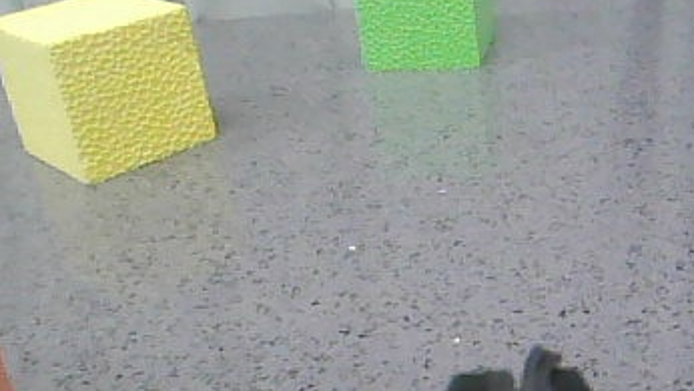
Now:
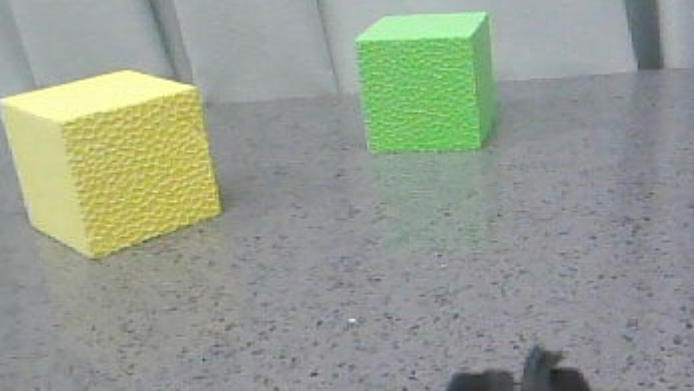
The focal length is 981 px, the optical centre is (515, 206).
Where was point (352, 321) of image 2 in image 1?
[352, 249]
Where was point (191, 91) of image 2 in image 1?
[181, 10]
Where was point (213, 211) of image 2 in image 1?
[209, 135]
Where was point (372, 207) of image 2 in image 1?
[369, 129]
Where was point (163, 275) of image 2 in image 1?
[160, 202]
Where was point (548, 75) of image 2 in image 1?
out of view
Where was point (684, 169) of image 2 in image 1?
[688, 87]
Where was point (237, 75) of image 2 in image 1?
out of view
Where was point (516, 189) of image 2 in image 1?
[516, 109]
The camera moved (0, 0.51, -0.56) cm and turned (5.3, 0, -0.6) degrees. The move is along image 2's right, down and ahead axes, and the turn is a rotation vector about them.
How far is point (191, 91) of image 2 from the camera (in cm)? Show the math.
Same point in image 1: (181, 10)
Lens distortion: small
Corrected for the turn = (181, 10) rotated by (-5.3, 0, 0.6) degrees = (187, 99)
Shift in y = 99 - 91 = 8 px, too small to triangulate
Depth ≈ 42.3 cm
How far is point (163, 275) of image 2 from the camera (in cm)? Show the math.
Same point in image 1: (160, 202)
Lens distortion: small
Corrected for the turn = (160, 202) rotated by (-5.3, 0, 0.6) degrees = (158, 289)
Shift in y = 289 - 275 = 14 px
Pixels from centre = 289 - 206 = 83 px
Depth = (focal length · move down - pixels from centre · move ahead) / shift = (981 · 0.51 - 83 · (-0.56)) / 14 = (500.31 - (-46.48)) / 14 = 546.79 / 14 = 39.1 cm
